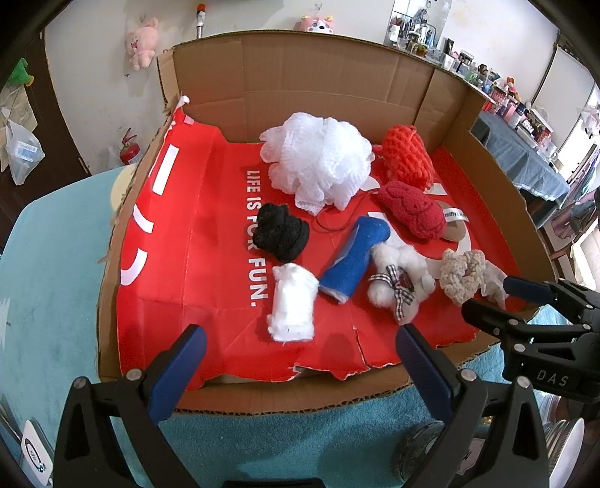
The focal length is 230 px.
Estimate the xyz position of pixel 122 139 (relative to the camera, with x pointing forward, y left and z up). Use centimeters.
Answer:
(87.7, 101.8, 69.1)

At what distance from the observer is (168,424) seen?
0.359 feet

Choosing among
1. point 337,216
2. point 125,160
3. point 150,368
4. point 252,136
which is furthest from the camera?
point 125,160

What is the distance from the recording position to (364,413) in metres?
0.130

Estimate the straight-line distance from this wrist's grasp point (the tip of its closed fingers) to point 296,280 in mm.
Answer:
25

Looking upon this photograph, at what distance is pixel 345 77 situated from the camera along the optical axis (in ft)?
0.599

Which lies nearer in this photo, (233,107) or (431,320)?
(431,320)

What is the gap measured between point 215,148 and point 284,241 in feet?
0.470

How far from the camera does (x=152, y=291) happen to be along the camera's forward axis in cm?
12.7

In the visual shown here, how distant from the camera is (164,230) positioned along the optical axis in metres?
0.148

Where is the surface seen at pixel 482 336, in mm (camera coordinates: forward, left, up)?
(136, -148, -62)

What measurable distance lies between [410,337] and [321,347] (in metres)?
0.069

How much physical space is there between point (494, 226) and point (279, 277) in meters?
0.258

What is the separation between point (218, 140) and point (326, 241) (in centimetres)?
16.6

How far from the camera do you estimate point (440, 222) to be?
18.1cm

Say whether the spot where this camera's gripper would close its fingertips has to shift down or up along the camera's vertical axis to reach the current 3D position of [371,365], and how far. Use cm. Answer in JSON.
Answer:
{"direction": "down", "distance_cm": 3.1}

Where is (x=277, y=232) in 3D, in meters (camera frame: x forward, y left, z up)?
(0.155, 0.015, 0.019)

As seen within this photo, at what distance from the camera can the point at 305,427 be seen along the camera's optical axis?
0.404 feet

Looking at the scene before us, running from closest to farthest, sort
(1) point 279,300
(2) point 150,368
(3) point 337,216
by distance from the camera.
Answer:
(2) point 150,368 < (1) point 279,300 < (3) point 337,216

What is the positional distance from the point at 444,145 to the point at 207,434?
1.396 feet

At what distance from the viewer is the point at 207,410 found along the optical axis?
0.090 m

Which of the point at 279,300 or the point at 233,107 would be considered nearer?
the point at 279,300

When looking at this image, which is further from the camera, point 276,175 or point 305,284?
point 276,175

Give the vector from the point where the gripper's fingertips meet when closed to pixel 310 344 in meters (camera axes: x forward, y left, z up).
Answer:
(0.015, -0.007, -0.021)

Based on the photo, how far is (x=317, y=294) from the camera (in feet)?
0.537

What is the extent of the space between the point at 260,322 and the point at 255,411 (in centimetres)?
6.7

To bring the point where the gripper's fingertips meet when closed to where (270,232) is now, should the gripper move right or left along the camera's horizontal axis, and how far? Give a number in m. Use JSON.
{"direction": "left", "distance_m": 0.020}
